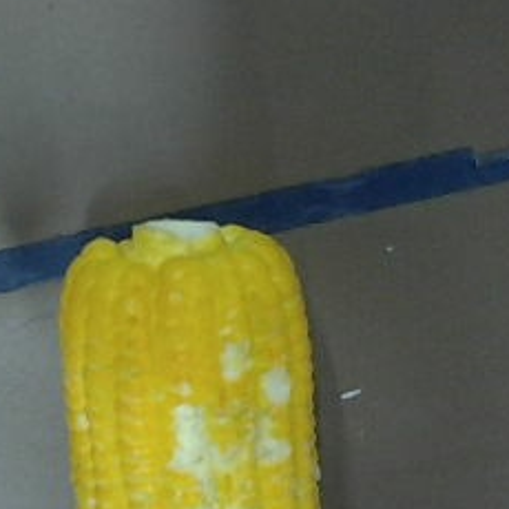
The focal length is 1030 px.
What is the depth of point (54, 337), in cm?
23.8
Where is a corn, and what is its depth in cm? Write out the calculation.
Pixel: (189, 390)
Opposite edges: (72, 466), (315, 450)
Size in pixels = √((315 − 72)² + (466 − 450)²) = 244 px
Actual size ≈ 4.8 cm
Depth = focal length × actual size / size in pixels = 1030 × 4.8 / 244 = 20.3 cm
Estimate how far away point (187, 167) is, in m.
0.23
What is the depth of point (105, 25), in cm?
23.0
